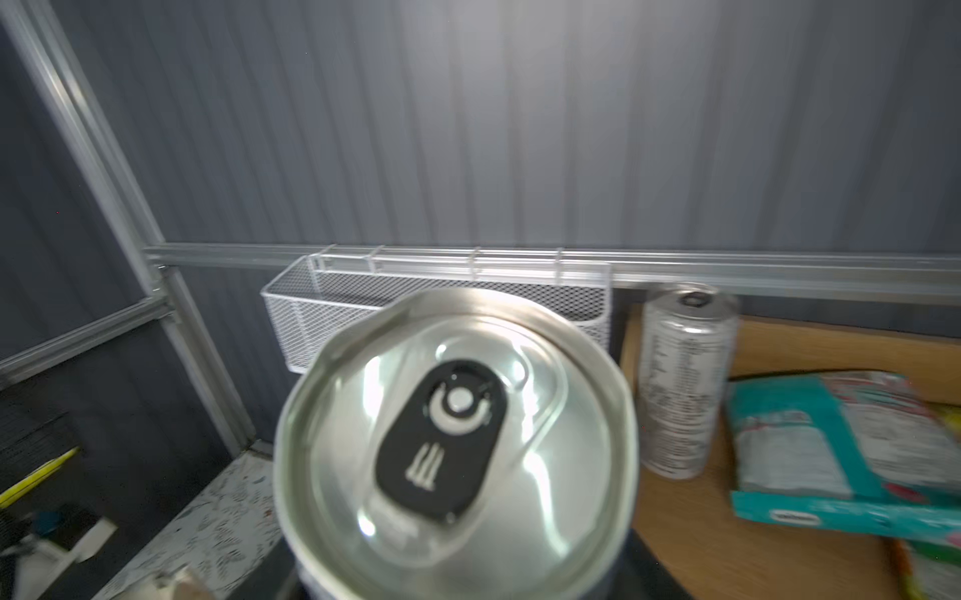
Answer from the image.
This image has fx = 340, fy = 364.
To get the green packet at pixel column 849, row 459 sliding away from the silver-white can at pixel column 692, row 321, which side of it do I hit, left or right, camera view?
left
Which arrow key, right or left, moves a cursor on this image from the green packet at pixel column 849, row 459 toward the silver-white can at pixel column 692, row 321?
left
